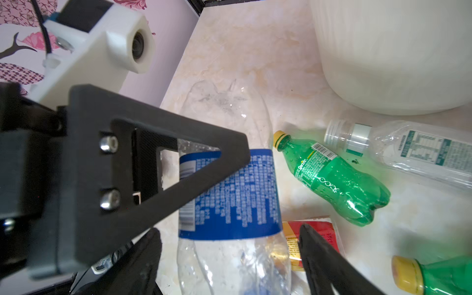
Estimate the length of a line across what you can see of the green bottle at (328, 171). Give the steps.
Physical span ≈ 5.5 cm
Edges: (313, 191), (340, 157)
Apparent span = √((340 - 313)² + (191 - 157)²) = 43 px
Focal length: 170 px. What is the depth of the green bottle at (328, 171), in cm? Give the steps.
Depth = focal length · physical span / apparent span = 170 · 5.5 / 43 = 21.7 cm
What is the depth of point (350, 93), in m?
0.240
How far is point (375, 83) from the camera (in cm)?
18.9
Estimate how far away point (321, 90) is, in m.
0.299
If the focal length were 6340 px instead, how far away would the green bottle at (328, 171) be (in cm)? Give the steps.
Depth = focal length · physical span / apparent span = 6340 · 5.5 / 43 = 810.9 cm
